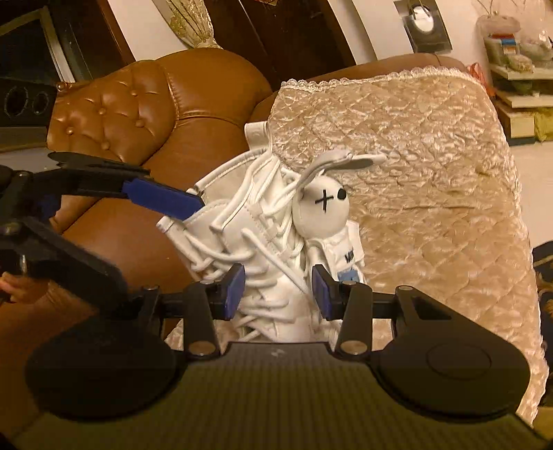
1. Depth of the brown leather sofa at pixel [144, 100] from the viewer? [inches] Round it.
21
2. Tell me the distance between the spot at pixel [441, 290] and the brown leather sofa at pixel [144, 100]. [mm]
709
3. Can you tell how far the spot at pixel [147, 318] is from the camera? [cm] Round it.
7
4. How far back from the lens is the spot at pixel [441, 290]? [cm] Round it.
26
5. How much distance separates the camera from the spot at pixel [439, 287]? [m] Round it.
0.26
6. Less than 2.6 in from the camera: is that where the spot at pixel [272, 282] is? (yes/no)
No.
